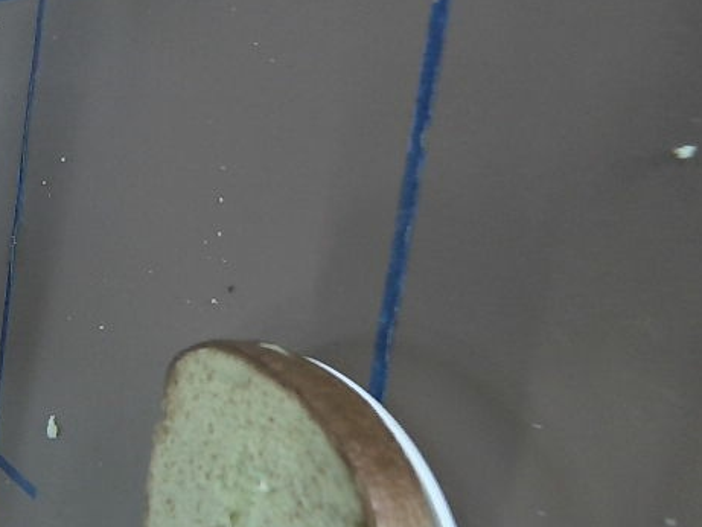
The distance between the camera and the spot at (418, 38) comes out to twelve inches.
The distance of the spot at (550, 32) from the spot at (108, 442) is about fifteen inches.
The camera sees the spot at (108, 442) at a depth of nineteen inches.
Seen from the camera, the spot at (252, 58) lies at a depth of fifteen inches.
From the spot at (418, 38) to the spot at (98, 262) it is eleven inches.
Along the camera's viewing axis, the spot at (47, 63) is twenty-two inches out.
